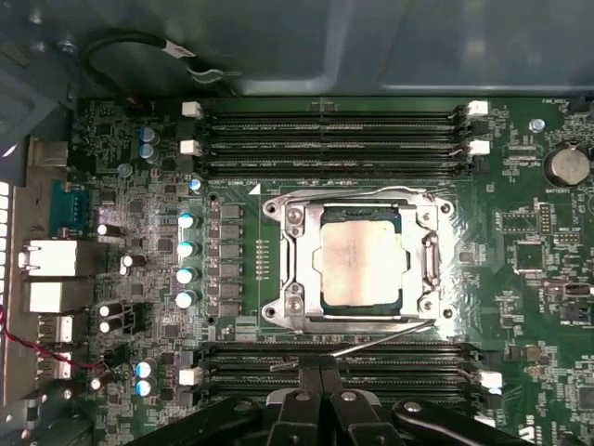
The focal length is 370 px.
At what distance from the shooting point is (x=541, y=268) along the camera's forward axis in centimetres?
19.7

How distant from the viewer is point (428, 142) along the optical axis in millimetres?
200

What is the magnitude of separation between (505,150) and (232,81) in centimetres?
15.3

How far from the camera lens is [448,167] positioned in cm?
19.8

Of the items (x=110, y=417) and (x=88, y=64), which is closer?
(x=88, y=64)

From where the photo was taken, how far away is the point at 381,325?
0.193 metres

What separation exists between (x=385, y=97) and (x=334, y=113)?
31 millimetres

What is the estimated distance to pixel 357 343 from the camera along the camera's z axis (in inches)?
7.59

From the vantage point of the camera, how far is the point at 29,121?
0.497 feet

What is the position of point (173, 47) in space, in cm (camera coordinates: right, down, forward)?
(-5.4, -7.9, 16.0)

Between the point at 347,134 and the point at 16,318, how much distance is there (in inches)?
7.26

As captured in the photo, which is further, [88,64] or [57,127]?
[57,127]

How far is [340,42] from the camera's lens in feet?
0.519

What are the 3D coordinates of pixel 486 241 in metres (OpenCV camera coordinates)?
(0.104, 0.008, 0.198)

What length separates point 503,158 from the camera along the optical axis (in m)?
0.201

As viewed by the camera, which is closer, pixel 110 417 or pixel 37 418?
pixel 37 418

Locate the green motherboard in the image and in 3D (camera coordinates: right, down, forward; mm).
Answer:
(139, 194), at (-86, -18, 202)

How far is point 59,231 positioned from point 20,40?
96 mm
